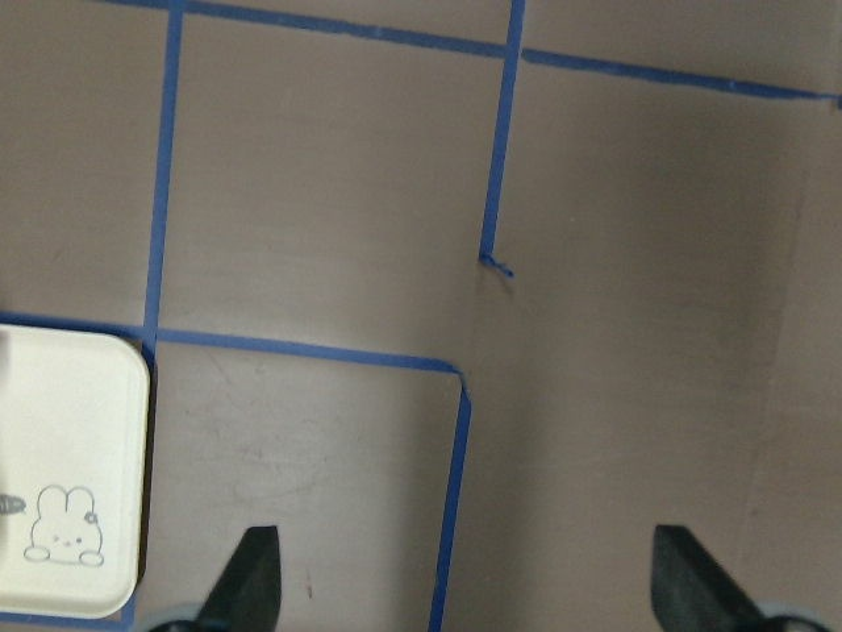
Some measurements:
The Euclidean distance from the gripper fingertips to the small rabbit drawing is 43.2 centimeters.
